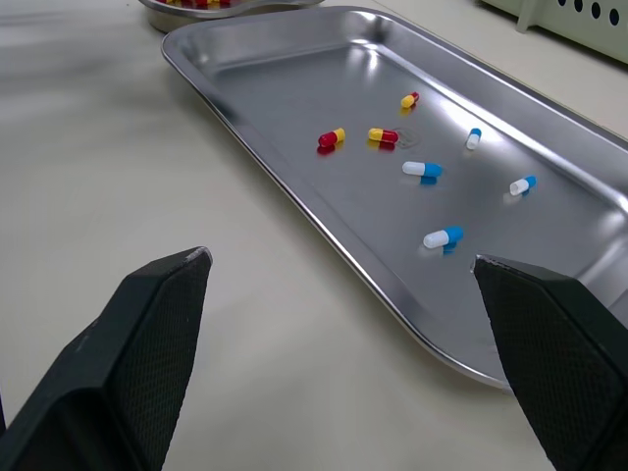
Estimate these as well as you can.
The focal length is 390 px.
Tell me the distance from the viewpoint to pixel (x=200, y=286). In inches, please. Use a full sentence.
Relative to the camera, pixel (x=200, y=286) sits at a depth of 3.7 inches.
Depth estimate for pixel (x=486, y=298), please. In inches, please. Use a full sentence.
Pixel (x=486, y=298) has a depth from the camera of 3.9 inches.
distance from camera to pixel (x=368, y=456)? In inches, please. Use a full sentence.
In this image, the depth of pixel (x=368, y=456) is roughly 4.7 inches.
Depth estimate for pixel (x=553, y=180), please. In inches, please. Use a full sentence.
The camera depth at pixel (x=553, y=180) is 9.6 inches.
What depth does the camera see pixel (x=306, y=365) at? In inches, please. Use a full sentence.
Pixel (x=306, y=365) sits 5.4 inches from the camera.
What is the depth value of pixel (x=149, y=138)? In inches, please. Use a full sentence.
In this image, the depth of pixel (x=149, y=138) is roughly 8.5 inches.
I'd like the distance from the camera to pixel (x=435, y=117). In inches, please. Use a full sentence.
In camera coordinates, pixel (x=435, y=117) has a depth of 10.9 inches.
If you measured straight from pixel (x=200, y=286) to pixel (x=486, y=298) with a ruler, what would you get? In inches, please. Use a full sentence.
The segment joining pixel (x=200, y=286) and pixel (x=486, y=298) has a length of 2.9 inches.
